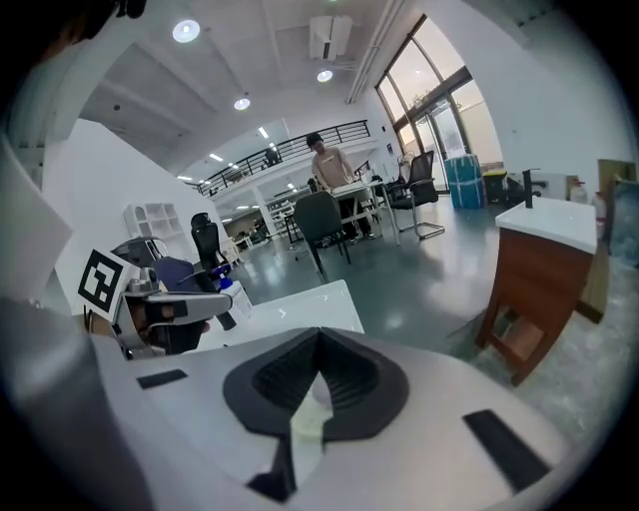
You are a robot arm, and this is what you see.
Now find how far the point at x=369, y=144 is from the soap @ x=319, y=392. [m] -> 6.66
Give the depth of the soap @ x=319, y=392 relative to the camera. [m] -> 0.16
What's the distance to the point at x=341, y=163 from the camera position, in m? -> 1.78
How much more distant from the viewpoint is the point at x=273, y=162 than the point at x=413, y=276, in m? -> 4.11
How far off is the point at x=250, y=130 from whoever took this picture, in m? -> 4.40
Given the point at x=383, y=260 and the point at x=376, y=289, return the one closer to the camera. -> point at x=376, y=289
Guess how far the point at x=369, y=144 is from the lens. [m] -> 4.84
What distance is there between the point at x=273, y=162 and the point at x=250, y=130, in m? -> 1.54
